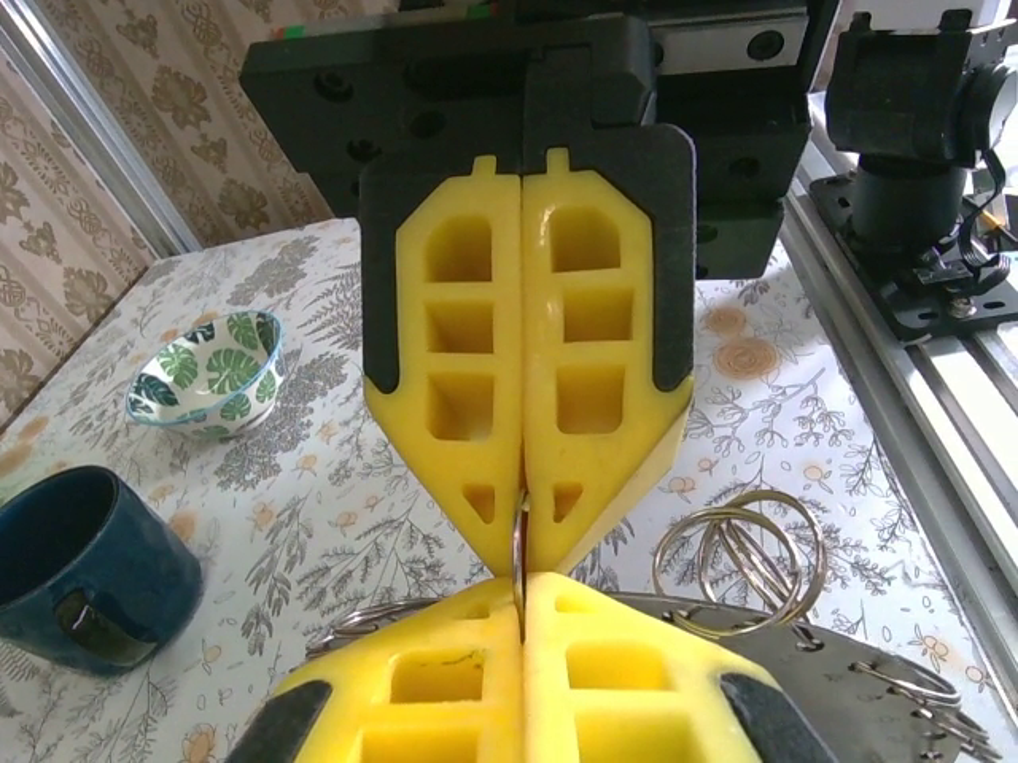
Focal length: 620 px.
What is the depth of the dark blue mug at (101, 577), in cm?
33.1
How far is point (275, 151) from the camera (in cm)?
73.8
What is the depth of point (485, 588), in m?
0.085
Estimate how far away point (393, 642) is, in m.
0.072
